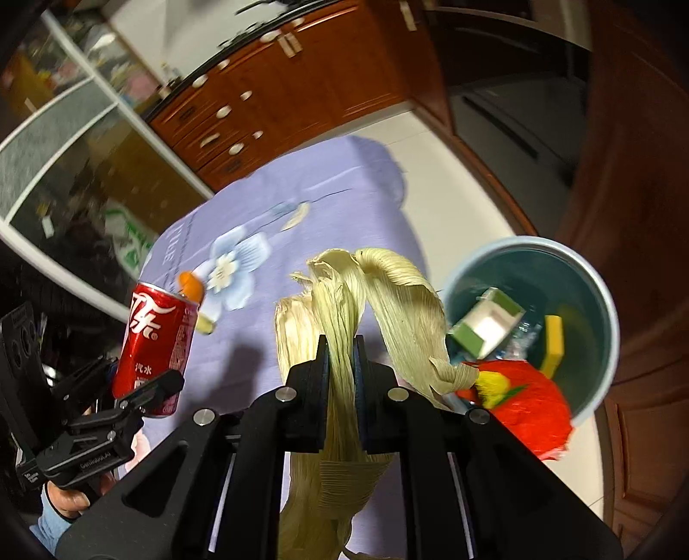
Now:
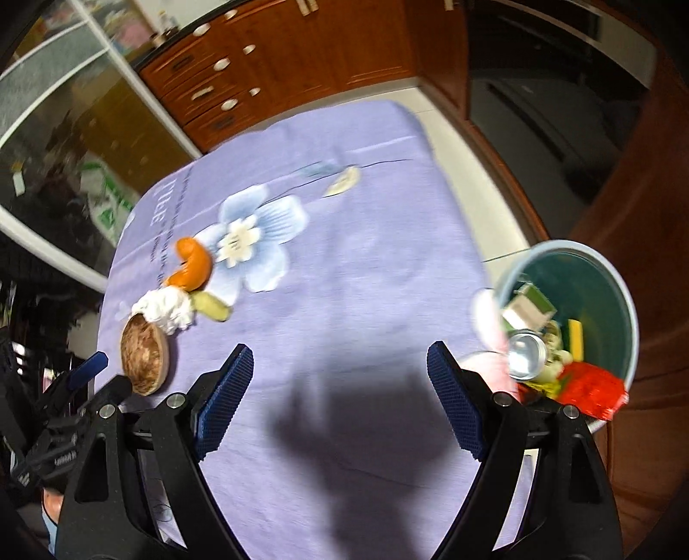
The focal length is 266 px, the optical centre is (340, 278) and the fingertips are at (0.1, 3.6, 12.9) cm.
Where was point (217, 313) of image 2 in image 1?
[205, 328]
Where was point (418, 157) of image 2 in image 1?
[360, 185]
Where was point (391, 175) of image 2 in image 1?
[334, 205]
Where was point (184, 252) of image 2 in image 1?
[182, 283]
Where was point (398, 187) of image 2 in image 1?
[339, 214]
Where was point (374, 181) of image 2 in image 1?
[320, 212]
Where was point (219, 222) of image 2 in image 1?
[210, 258]
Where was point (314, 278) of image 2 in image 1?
[269, 296]
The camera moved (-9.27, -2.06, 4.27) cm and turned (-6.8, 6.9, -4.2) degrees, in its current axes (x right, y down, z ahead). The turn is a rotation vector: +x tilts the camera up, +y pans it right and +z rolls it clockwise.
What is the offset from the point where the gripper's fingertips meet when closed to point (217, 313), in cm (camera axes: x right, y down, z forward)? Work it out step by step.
In image 1: (205, 328)
Lens distortion: too large to triangulate
Depth by eye ≈ 25.4 cm
Right of the camera ≈ -12.8 cm
Down from the camera ≈ 3.7 cm
From the fingertips = (right, down, depth) - fingertips = (-12.8, 3.7, 25.4) - (0.1, 3.6, 12.9) = (-12.9, 0.1, 12.5) cm
Is that point where the fingertips would close? no
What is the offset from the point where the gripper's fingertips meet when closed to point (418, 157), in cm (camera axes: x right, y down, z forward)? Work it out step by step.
In image 1: (360, 185)
Lens distortion: too large to triangulate
Depth by eye ≈ 27.2 cm
Right of the camera ≈ 8.9 cm
Down from the camera ≈ -13.8 cm
From the fingertips = (right, down, depth) - fingertips = (8.9, -13.8, 27.2) - (0.1, 3.6, 12.9) = (8.8, -17.4, 14.3) cm
Is that point where the fingertips would close? no
